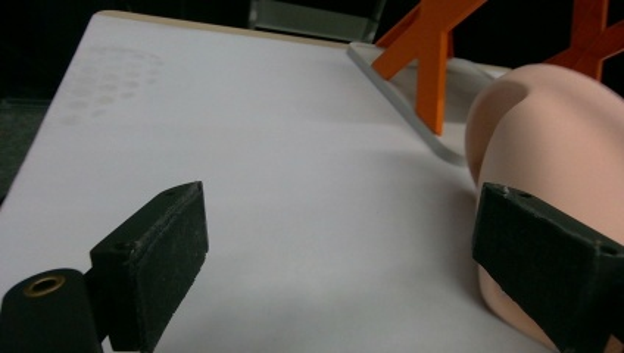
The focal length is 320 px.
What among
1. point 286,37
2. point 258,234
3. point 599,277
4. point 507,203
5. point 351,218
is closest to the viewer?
point 599,277

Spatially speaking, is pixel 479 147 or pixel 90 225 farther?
pixel 479 147

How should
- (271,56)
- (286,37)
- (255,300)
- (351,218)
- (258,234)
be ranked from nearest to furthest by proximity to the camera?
(255,300)
(258,234)
(351,218)
(271,56)
(286,37)

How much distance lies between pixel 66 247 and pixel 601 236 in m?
0.189

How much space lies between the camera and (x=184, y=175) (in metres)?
0.194

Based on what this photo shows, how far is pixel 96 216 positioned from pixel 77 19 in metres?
1.330

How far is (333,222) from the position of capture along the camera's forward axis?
19.6 cm

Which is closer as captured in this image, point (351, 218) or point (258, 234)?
point (258, 234)

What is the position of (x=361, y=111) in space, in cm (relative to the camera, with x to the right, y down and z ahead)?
(4.9, -6.5, 31.7)

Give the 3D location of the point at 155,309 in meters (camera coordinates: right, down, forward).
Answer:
(-0.034, 0.029, 0.069)

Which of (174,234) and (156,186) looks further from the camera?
(156,186)

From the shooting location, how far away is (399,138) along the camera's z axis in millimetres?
295

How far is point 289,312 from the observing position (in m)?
0.147

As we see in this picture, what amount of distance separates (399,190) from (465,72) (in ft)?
1.134

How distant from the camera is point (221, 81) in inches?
11.50

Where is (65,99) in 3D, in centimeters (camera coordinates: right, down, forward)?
(-17.0, -5.4, 21.8)

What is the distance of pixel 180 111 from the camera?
9.53 inches

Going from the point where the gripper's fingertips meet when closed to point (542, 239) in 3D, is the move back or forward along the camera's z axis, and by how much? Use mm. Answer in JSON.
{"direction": "back", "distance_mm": 37}

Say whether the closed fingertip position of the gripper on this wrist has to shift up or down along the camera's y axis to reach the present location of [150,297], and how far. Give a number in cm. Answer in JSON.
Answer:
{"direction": "down", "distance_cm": 1.8}

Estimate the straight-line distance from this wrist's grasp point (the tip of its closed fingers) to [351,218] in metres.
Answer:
0.092

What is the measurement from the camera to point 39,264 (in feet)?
0.441

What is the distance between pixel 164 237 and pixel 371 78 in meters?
0.353

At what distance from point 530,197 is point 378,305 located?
0.098 meters

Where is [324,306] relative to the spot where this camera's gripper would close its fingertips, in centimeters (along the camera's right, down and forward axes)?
(-0.4, 5.5, 4.0)

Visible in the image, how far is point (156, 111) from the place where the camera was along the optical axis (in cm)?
23.5

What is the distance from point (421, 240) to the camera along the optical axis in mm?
204

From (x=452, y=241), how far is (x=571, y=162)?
8.1 centimetres
